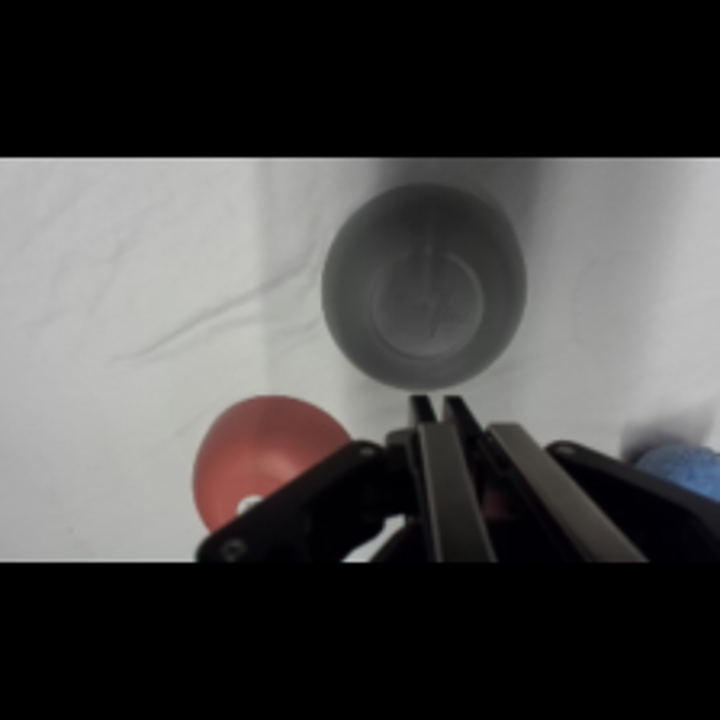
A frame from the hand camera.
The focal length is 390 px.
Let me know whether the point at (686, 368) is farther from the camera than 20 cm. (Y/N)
Y
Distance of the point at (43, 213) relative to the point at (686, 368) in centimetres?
59.6 cm
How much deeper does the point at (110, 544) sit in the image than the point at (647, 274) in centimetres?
14.7 cm
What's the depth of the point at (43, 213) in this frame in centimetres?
35.4 cm
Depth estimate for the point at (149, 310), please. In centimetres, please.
37.4 cm
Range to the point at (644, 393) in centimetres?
35.7 cm
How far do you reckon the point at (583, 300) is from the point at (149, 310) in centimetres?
39.7 cm
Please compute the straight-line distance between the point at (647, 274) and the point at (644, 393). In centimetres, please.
10.9 cm
